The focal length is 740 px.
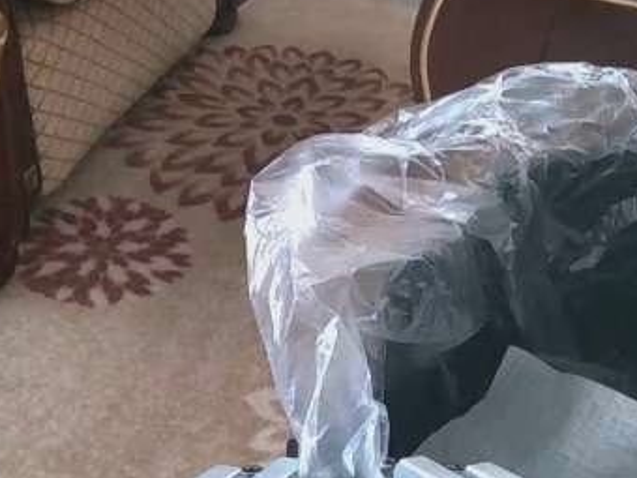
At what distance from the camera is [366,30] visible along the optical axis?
1.577 m

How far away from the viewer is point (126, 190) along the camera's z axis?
1.032 m

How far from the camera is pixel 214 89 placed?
4.252 feet

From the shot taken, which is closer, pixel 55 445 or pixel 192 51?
pixel 55 445

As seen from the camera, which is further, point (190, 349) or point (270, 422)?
point (190, 349)

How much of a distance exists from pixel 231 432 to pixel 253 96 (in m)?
0.708

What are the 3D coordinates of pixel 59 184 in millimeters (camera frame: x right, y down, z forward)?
(-335, -70, 950)

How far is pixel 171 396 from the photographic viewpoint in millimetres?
759

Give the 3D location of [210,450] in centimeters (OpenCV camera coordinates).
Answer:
(-10.5, 20.7, 71.1)

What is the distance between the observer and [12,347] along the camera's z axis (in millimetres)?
782

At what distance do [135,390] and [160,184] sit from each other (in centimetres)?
37.9

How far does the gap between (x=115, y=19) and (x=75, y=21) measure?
0.108 meters

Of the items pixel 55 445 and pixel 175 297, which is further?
pixel 175 297

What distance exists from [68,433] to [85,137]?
1.435 feet

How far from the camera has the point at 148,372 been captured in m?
0.780

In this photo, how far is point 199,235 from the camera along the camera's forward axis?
973mm

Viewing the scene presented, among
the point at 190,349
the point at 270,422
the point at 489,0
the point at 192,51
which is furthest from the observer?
the point at 192,51

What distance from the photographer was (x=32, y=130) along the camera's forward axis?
850 mm

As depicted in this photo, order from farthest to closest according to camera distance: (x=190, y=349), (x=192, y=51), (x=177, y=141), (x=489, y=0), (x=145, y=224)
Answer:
(x=192, y=51) → (x=177, y=141) → (x=145, y=224) → (x=190, y=349) → (x=489, y=0)

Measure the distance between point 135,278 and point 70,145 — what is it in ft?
0.667

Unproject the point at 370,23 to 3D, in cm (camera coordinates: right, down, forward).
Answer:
(10.9, -45.9, 160.6)

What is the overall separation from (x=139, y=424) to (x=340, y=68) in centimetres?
88.2

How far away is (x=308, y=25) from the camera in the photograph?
1.558m
